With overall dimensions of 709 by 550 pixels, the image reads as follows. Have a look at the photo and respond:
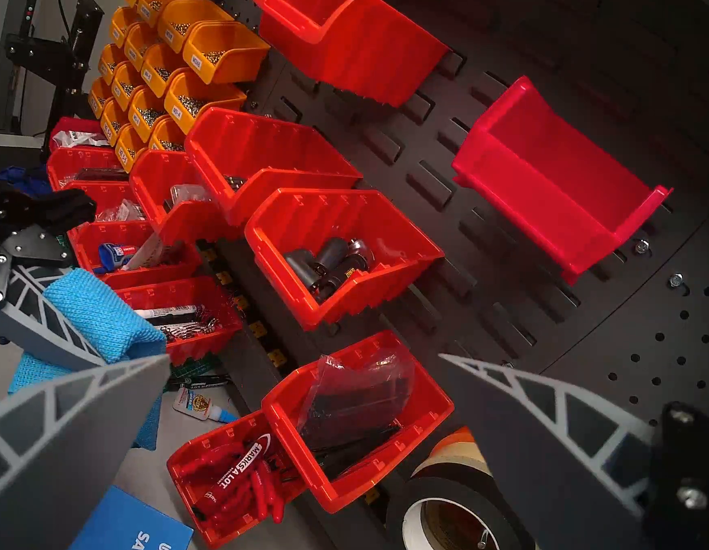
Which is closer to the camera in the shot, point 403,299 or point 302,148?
point 403,299

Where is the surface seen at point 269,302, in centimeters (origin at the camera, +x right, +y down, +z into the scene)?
(-11.7, 3.9, 54.6)

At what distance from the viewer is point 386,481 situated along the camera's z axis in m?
0.455

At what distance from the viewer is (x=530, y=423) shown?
0.246 feet

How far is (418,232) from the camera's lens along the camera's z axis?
1.306 ft

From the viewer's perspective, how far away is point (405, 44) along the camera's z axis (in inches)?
12.42

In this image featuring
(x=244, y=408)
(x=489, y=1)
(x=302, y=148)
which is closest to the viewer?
(x=489, y=1)

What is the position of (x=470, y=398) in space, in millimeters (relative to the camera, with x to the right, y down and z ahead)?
(28, 30, 96)

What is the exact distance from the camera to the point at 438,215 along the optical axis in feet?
1.292

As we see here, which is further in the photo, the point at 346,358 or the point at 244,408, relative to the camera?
the point at 244,408

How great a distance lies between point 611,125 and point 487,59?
0.403ft

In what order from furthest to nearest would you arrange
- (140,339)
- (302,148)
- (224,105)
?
(224,105) > (302,148) > (140,339)

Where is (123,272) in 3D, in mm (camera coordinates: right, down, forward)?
(-306, -2, 486)

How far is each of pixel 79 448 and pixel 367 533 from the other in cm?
47.5

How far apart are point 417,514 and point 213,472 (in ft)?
0.730

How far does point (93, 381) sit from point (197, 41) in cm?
54.9

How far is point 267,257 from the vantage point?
309 mm

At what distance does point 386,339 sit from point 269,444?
0.184 metres

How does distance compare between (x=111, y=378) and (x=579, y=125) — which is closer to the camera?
(x=111, y=378)

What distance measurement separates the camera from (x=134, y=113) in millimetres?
587

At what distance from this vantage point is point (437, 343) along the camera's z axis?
1.336ft

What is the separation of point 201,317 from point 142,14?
507 mm

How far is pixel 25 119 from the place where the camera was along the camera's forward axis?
1.720 meters
